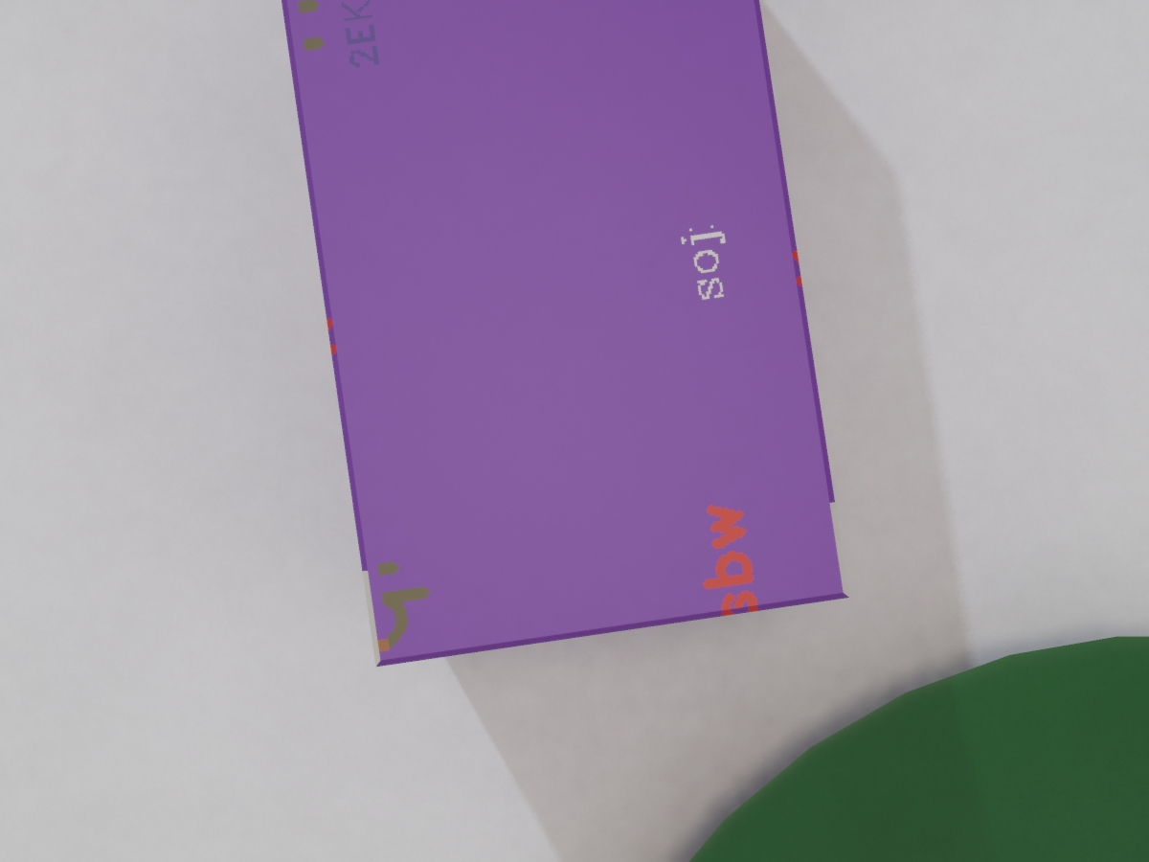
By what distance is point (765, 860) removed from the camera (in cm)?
30.0

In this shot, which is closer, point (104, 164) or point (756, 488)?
point (756, 488)

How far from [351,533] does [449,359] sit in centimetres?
8.7

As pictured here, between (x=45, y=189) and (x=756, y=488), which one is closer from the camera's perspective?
(x=756, y=488)

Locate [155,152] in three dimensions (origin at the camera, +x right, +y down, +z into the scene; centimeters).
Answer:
(-7.3, -4.8, 32.2)

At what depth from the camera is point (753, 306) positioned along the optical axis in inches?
9.44

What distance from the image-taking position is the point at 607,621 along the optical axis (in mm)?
238

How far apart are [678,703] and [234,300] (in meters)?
0.103

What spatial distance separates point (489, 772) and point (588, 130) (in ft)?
0.412

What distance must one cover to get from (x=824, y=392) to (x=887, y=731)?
0.196ft

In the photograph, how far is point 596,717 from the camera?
0.318 metres

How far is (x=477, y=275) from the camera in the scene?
240 millimetres

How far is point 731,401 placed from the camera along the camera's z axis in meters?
0.239

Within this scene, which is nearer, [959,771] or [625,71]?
[625,71]

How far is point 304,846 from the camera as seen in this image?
0.318m

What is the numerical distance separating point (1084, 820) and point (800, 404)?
11.2 cm

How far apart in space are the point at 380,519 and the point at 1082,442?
139 mm

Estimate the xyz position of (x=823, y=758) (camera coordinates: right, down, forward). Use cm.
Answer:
(4.0, 5.2, 29.7)

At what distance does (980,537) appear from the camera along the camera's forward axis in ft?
1.047

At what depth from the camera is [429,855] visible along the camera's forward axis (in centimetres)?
31.7

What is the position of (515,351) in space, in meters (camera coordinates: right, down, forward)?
(-0.008, -0.010, 0.240)
